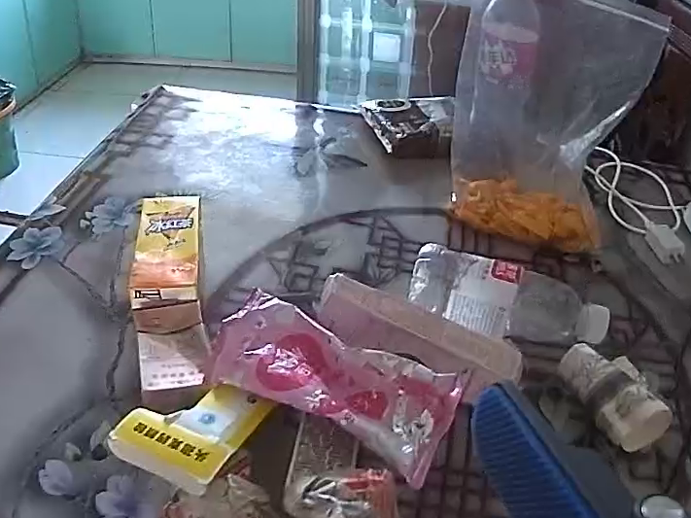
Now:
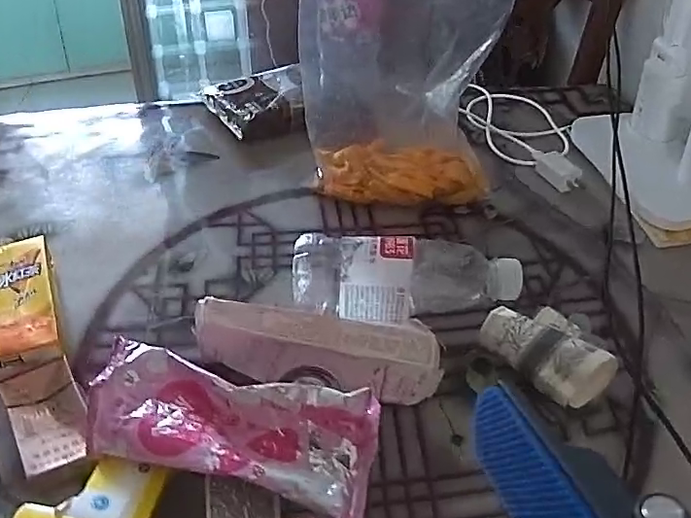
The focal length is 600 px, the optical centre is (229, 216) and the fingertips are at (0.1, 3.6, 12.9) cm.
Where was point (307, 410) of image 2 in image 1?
[401, 379]
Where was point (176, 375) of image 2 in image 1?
[299, 328]
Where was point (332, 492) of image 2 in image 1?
[405, 451]
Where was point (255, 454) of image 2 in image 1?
[349, 406]
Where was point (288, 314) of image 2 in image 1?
[403, 305]
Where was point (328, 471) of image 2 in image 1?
[405, 435]
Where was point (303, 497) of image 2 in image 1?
[381, 448]
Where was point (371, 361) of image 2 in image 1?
[463, 361]
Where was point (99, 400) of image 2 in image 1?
[228, 335]
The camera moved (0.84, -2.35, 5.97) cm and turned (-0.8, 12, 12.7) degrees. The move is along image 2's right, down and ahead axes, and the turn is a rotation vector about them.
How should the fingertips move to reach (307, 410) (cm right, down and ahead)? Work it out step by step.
Match in image 1: (401, 379)
Lens distortion: small
Without the rotation = (401, 379) rotated by (0.8, -12, -12.7) degrees = (300, 337)
Shift in y = 337 - 410 = -73 px
Pixels from centre = 337 - 216 = 121 px
Depth = (focal length · move down - pixels from centre · move ahead) / shift = (600 · (-2.35) - 121 · 5.97) / (-73) = (-1410 - 722.37) / (-73) = -2132.37 / (-73) = 29.2 cm
Right of the camera ≈ 4.0 cm
Down from the camera ≈ 9.9 cm
From the fingertips = (right, down, depth) - fingertips = (4.0, 9.9, 29.2) - (0.1, 3.6, 12.9) = (3.9, 6.3, 16.3) cm
Would the fingertips close on that exact spot? no
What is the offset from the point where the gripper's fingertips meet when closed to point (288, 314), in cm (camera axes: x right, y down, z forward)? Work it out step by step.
Match in image 1: (403, 305)
Lens distortion: small
Without the rotation = (403, 305) rotated by (0.8, -12, -12.7) degrees = (287, 268)
Shift in y = 268 - 314 = -46 px
Pixels from centre = 268 - 216 = 52 px
Depth = (focal length · move down - pixels from centre · move ahead) / shift = (600 · (-2.35) - 52 · 5.97) / (-46) = (-1410 - 310.44) / (-46) = -1720.44 / (-46) = 37.4 cm
Right of the camera = (x - centre x) · depth / focal length = (288 - 229) · 37.4 / 600 = 3.7 cm
Down from the camera = (y - centre y) · depth / focal length = (314 - 216) · 37.4 / 600 = 6.1 cm
From the fingertips = (right, down, depth) - fingertips = (3.7, 6.1, 37.4) - (0.1, 3.6, 12.9) = (3.6, 2.5, 24.5) cm
Would the fingertips close on that exact spot? no
